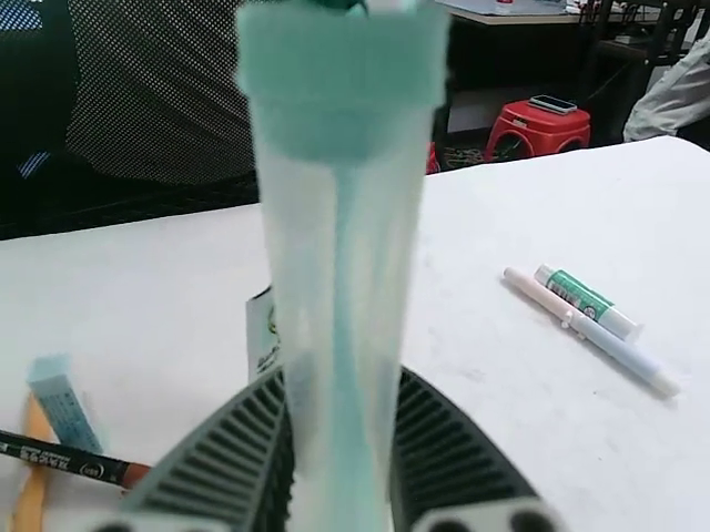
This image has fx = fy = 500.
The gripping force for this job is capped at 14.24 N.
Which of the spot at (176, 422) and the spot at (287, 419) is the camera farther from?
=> the spot at (176, 422)
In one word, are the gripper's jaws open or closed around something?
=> Closed
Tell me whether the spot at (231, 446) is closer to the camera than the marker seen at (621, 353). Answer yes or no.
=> yes
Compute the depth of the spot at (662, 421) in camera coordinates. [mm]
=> 272 mm
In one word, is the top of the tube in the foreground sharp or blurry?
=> Blurry
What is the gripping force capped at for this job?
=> The gripping force is capped at 14.24 N.
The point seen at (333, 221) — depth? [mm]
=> 88 mm
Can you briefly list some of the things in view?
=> Clear tube with teal cap, pens, glue stick, red stool
